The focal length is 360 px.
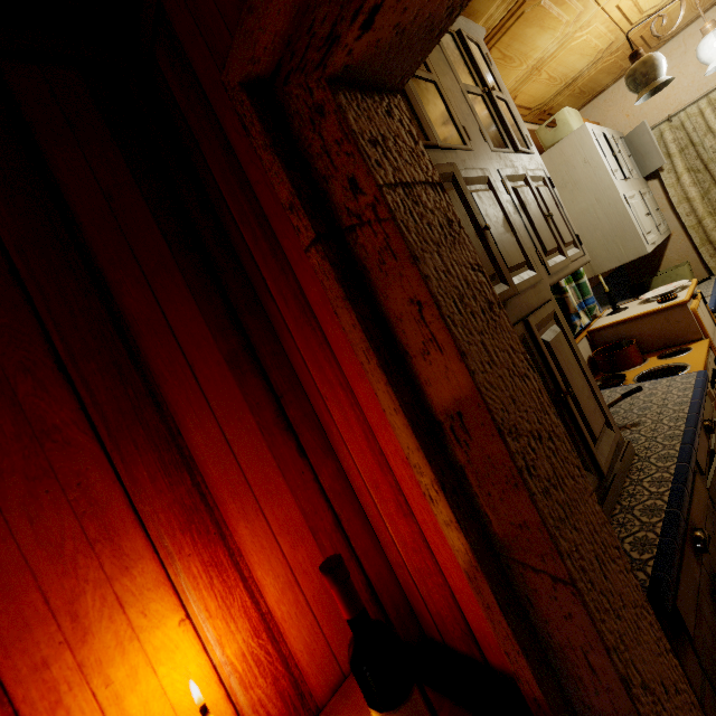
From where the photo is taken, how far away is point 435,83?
1.34 meters

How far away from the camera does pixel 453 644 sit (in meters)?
1.13

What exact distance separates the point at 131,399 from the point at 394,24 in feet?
3.25

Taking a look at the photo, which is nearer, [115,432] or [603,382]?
[115,432]

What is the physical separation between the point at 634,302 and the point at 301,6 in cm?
316

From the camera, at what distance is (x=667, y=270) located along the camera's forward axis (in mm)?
3645

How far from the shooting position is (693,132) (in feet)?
10.6

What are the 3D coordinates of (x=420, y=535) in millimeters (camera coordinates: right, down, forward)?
(183, 521, 1053)

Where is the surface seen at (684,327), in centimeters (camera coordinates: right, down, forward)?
(207, -20, 228)

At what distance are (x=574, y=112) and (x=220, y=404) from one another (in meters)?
3.68

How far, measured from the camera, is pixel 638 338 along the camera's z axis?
246cm

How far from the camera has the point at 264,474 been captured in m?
1.07

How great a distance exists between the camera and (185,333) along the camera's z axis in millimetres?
1049

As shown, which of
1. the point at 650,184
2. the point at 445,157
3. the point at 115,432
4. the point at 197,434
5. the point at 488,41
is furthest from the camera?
the point at 650,184

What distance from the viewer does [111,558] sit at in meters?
0.81

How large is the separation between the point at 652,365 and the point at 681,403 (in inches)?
30.3

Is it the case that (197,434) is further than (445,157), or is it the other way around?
(445,157)

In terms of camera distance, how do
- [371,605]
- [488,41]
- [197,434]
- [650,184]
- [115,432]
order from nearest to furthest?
[115,432]
[197,434]
[371,605]
[488,41]
[650,184]

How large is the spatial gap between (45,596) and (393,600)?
943 mm

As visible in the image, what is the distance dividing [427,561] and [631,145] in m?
4.37

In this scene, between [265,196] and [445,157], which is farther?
[445,157]

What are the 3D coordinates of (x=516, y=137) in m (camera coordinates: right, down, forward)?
(0.74, -1.03, 1.67)

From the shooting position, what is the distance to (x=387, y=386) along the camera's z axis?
750mm
